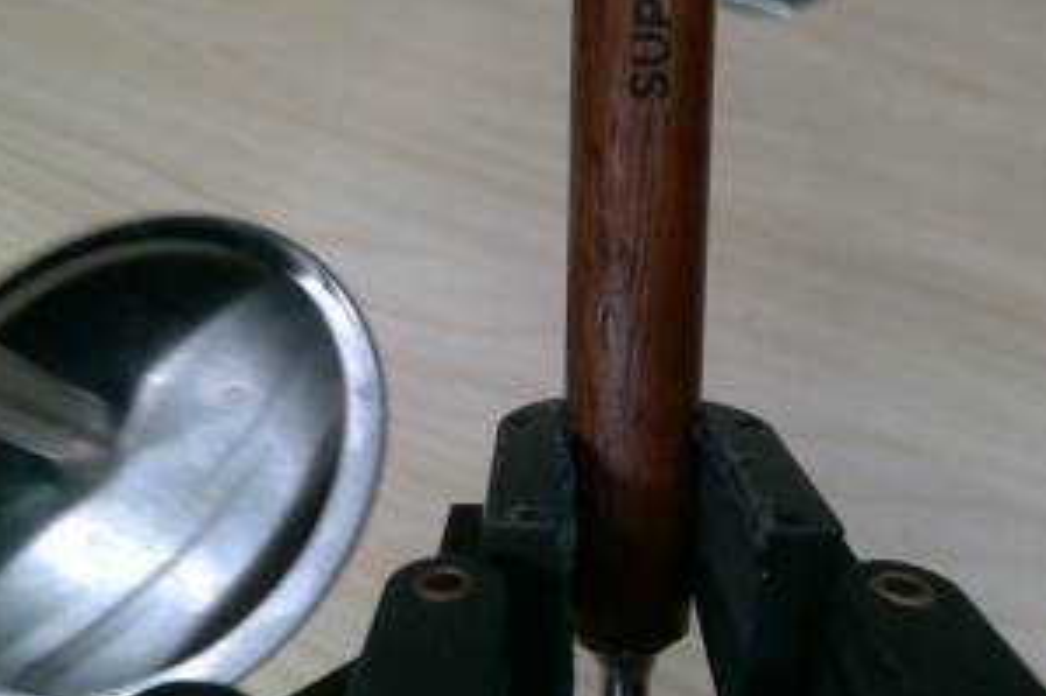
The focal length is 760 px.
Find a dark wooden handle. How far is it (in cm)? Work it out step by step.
Pixel: (641, 26)
Opposite edges: (566, 317), (699, 320)
Span in the image = sqrt((699 - 566)**2 + (320 - 317)**2) = 133 px
Real span ~ 1.5 cm
Depth = focal length * real span / span in the image = 760 * 1.5 / 133 = 8.6 cm
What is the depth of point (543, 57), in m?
0.24
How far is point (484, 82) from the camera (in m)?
0.24
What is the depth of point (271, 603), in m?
0.18
